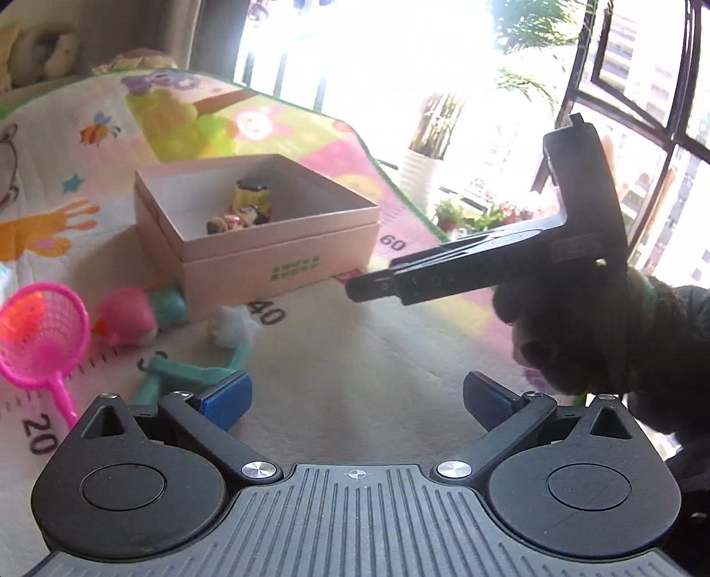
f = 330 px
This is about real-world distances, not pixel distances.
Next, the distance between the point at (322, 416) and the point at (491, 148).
204.0 cm.
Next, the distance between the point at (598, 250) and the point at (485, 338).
16.1 cm.
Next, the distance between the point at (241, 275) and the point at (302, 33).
335.4 cm.
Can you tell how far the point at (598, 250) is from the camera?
13.6 cm.
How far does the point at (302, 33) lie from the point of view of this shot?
245.5 cm.
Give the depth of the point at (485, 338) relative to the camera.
28.3 cm.
